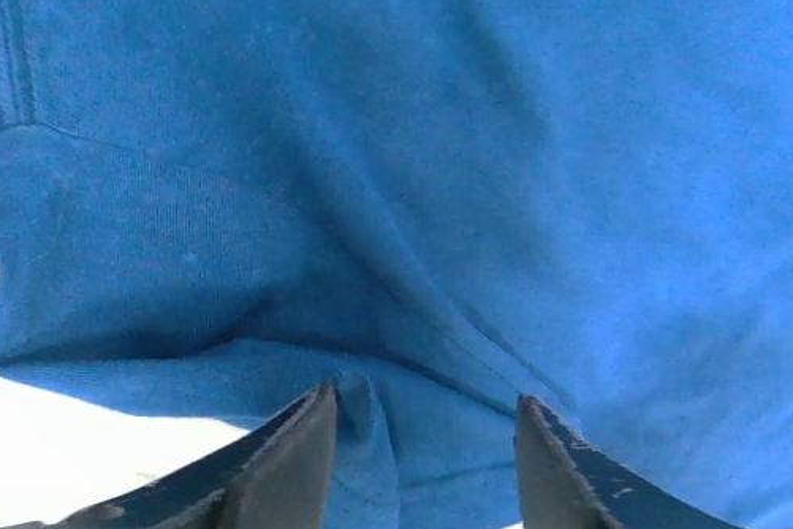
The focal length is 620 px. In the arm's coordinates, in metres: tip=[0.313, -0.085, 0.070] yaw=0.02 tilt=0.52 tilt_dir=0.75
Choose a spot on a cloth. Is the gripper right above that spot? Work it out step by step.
Cloth: pixel (632, 186)
Where the gripper would land: (358, 298)
Offset right in the picture ≈ 0.099 m
Offset up in the picture ≈ 0.026 m
Picture right, in the arm's axes = (cos(yaw), sin(yaw)) = (cos(0.02), sin(0.02)) = (1.000, 0.020)
Picture up, in the arm's axes = (-sin(yaw), cos(yaw)) = (-0.020, 1.000)
Move = offset right * picture right + offset up * picture up = 0.099 * (1.000, 0.020) + 0.026 * (-0.020, 1.000) = (0.098, 0.028) m
Goal = tip + move = (0.313, -0.085) + (0.098, 0.028) = (0.411, -0.057) m
Length of the move = sqrt(0.098^2 + 0.028^2) = 0.102 m
Lined up (within 0.02 m)? 0.102 >= 0.02, so no
